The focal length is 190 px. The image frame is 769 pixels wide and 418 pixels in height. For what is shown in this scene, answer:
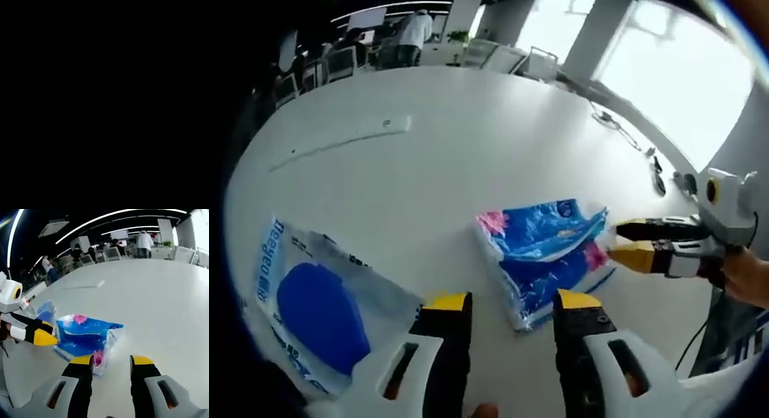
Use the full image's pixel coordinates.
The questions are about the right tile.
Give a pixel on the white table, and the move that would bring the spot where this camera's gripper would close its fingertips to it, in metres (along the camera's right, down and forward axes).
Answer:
(428, 174), offset (-0.085, -0.095, 0.067)

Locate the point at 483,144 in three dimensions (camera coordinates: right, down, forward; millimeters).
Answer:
(-33, -103, 256)

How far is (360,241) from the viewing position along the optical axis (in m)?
0.125

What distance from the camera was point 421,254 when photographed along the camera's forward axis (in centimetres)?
14.0

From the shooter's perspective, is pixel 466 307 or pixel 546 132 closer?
pixel 466 307

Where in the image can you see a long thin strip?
[340, 139]

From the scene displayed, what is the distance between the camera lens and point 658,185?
42.7cm

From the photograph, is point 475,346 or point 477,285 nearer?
point 475,346

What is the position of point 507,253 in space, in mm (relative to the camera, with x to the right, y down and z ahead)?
(1, 26, 122)

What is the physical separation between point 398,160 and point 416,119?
114mm

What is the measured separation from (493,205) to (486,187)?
0.028 meters

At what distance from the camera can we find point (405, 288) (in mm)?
118

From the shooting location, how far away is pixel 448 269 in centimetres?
14.0

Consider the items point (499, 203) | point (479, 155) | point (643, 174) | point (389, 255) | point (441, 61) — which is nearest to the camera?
point (389, 255)

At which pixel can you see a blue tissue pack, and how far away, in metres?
(545, 256), 0.135 metres

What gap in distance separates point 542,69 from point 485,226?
2093 millimetres

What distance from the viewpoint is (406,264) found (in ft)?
0.427

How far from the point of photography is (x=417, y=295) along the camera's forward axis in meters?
0.110

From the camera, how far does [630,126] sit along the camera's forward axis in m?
0.982

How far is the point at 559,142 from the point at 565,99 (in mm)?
508
